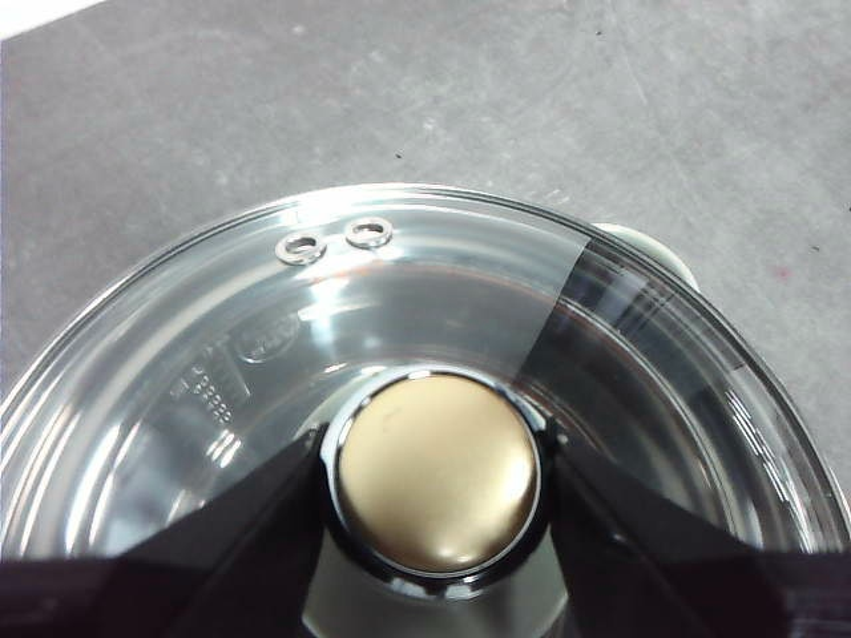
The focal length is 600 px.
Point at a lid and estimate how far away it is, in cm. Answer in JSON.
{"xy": [290, 318], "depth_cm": 18.4}
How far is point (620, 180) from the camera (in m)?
0.445
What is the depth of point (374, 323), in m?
0.190
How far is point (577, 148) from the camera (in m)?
0.458
